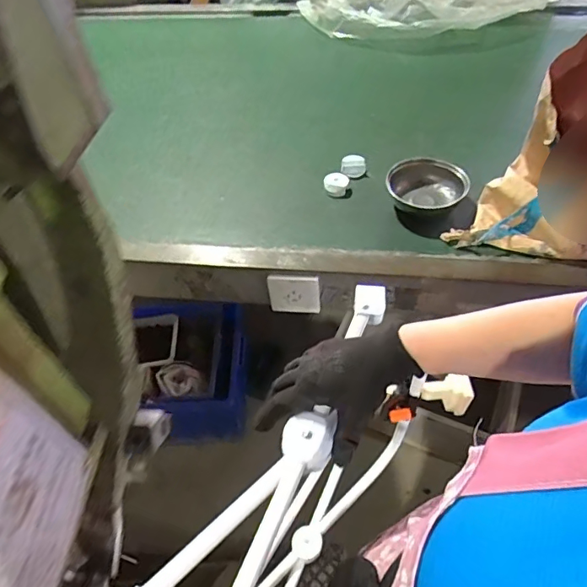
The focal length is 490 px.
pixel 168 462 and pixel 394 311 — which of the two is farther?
pixel 168 462

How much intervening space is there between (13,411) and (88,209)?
91 mm

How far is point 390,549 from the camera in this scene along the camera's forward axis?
1.418ft

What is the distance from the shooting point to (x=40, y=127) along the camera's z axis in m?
0.163

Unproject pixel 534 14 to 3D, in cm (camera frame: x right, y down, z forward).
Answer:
(65.4, -75.7, 132.8)

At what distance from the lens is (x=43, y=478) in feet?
0.645

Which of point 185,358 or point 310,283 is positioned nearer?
point 310,283

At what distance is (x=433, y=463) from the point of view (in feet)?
4.960

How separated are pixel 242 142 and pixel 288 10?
2.279 feet

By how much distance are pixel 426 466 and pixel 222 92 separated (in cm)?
123.2

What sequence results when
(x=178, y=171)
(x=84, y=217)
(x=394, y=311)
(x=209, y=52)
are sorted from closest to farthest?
(x=84, y=217) → (x=394, y=311) → (x=178, y=171) → (x=209, y=52)

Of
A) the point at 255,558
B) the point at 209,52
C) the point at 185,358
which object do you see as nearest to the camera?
the point at 255,558

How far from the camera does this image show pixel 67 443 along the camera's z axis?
21.2cm

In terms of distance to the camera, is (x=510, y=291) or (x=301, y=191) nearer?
(x=510, y=291)

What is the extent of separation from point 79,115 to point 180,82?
120.1cm

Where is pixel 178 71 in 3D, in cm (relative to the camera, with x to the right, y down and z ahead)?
(-29.7, -57.4, 126.3)

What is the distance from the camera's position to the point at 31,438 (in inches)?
7.44

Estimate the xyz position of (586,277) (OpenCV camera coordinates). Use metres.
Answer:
(0.463, -0.026, 0.772)

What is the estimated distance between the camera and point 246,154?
110.3 centimetres

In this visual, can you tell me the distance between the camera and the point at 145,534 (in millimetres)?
1428

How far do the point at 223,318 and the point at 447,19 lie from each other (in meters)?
1.114

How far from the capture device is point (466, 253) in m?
0.821

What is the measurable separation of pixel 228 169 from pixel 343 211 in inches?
12.49
